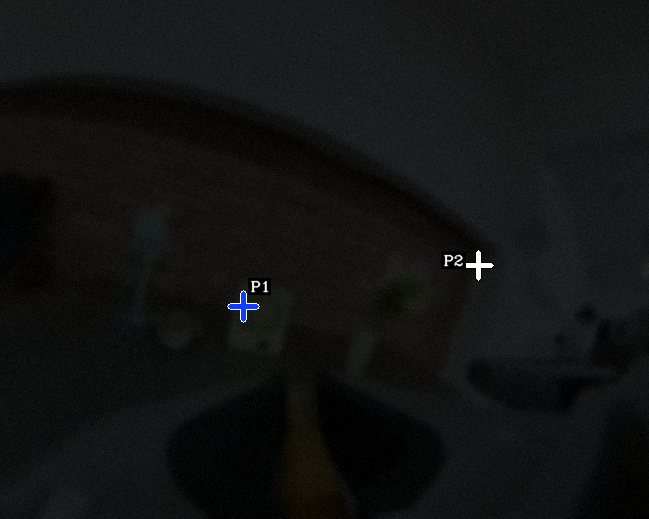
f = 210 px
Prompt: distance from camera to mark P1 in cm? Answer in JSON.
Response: {"estimate_cm": 46.1}

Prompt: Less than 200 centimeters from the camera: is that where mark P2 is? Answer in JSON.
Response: {"estimate": true}

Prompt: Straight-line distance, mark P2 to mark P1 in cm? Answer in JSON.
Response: {"estimate_cm": 133.5}

